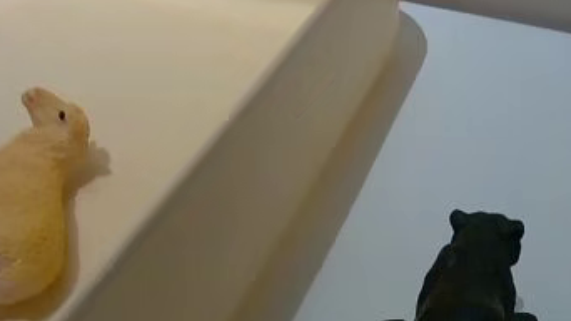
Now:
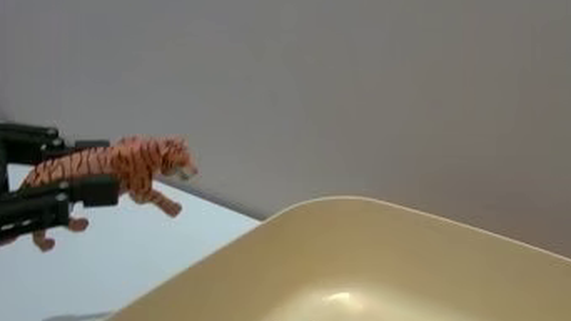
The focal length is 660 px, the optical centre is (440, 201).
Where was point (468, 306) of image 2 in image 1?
out of view
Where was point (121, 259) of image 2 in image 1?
out of view
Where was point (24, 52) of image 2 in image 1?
out of view
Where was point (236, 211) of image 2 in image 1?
out of view
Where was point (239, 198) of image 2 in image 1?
out of view
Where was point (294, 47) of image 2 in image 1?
out of view
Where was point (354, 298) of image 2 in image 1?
out of view
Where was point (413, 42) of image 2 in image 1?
out of view
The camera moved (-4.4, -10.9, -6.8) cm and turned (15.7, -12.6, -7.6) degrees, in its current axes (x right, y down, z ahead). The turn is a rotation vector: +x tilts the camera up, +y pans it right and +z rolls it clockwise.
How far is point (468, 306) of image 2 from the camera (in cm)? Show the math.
Same point in image 1: out of view, so can't triangulate
Depth by eye ≈ 45.0 cm
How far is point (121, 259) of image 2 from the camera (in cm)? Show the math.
Same point in image 1: out of view, so can't triangulate
Depth by eye ≈ 53.4 cm
